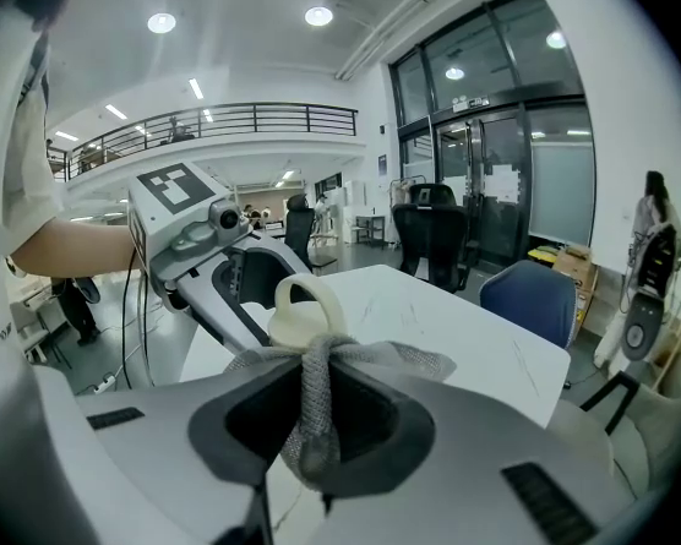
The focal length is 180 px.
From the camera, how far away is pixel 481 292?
74.4 centimetres

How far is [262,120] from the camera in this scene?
3.159m

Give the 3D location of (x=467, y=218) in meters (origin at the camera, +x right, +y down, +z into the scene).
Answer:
(0.777, -0.319, 1.005)

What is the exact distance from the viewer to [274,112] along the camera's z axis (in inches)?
124.85

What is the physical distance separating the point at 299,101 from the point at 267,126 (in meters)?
1.032

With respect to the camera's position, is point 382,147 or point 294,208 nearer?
point 294,208

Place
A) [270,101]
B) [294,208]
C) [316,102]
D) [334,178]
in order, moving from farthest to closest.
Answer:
[334,178] → [316,102] → [270,101] → [294,208]

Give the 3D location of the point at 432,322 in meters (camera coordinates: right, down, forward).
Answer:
(0.216, 0.116, 0.406)

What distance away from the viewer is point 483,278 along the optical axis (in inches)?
97.19

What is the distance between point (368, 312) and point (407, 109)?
4625 millimetres

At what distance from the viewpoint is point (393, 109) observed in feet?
10.434

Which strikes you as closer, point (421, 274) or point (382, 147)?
point (421, 274)

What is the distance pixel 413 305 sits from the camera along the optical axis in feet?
1.577

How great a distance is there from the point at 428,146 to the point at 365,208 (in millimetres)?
2123

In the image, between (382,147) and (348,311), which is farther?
(382,147)

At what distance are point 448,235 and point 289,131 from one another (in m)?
4.011

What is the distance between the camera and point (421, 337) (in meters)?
0.363

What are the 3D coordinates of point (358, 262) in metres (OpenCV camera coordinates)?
(0.317, -0.172, 3.283)

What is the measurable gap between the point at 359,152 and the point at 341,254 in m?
2.691

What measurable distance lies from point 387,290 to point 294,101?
498.6 centimetres

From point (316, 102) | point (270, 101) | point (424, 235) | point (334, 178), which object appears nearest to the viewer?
point (424, 235)

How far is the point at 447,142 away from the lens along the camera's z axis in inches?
103.74

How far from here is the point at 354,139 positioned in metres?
3.920
